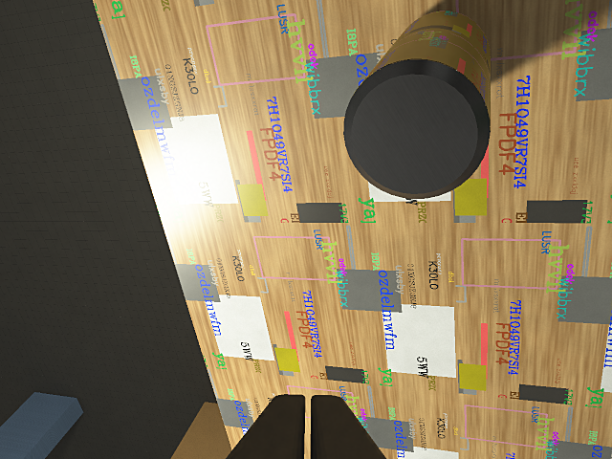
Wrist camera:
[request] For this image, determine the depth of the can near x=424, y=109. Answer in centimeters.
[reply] 18.5
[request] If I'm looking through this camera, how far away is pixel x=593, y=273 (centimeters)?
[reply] 33.7
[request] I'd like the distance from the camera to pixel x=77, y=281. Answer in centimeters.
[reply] 175.0
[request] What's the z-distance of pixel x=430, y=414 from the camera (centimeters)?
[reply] 43.6
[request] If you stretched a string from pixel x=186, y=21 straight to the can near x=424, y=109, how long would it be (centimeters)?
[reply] 21.1
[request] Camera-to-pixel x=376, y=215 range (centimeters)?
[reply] 36.2
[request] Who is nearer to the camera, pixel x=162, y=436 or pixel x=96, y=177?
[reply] pixel x=96, y=177
